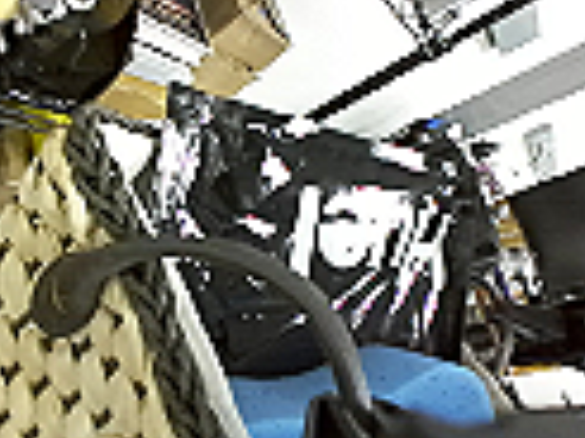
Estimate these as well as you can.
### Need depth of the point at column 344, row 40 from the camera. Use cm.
About 180.1cm.

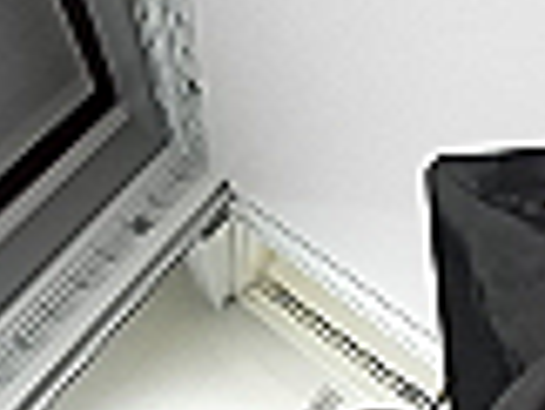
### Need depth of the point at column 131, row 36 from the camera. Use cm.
About 130.3cm.

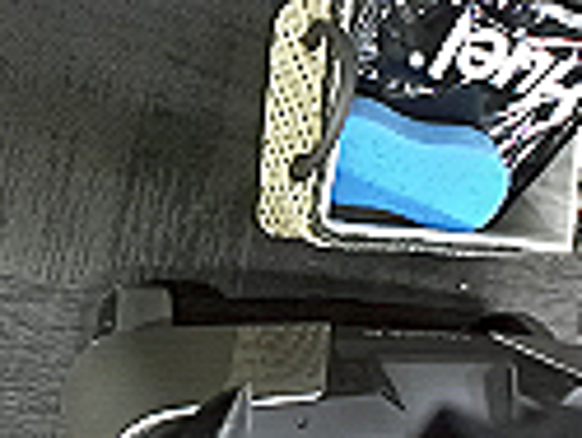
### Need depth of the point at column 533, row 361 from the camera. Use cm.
About 46.1cm.

